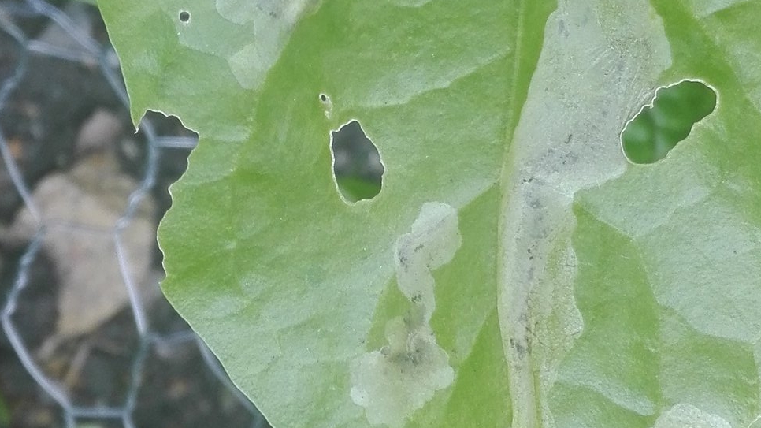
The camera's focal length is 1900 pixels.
**Question:** Tell me the width of the dry brown leaf on ground at 92,231 in the real world. Reply in plain English.
**Answer:** roughly 26 millimeters

